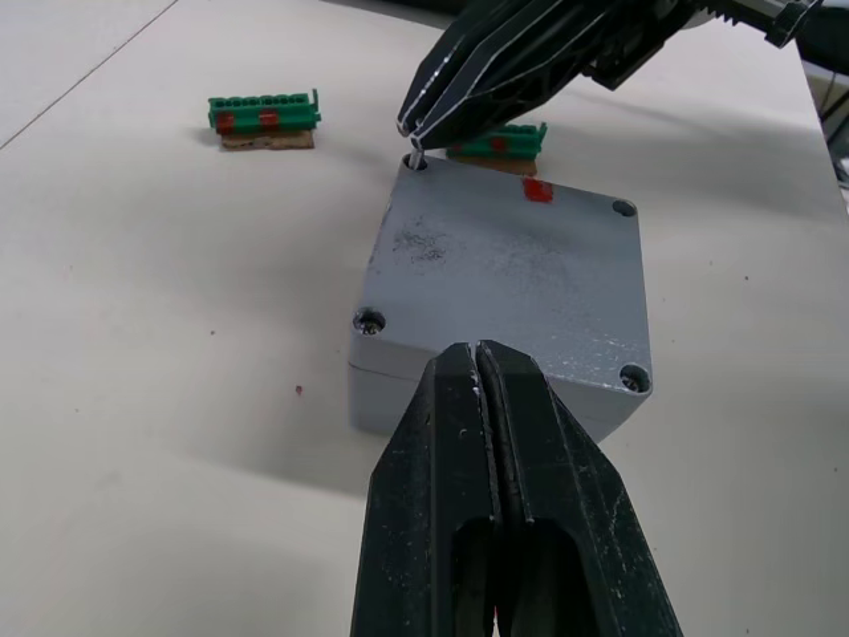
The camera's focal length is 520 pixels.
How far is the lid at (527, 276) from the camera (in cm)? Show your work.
Physical size ≈ 7.0 cm
Edges: (368, 264), (642, 285)
Size in the image = sqrt((642 - 368)^2 + (285 - 264)^2) = 275 px
Distance = focal length * physical size / size in the image = 520 * 7.0 / 275 = 13.2 cm
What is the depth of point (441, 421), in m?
0.067
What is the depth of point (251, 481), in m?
0.136
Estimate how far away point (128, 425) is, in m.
0.142
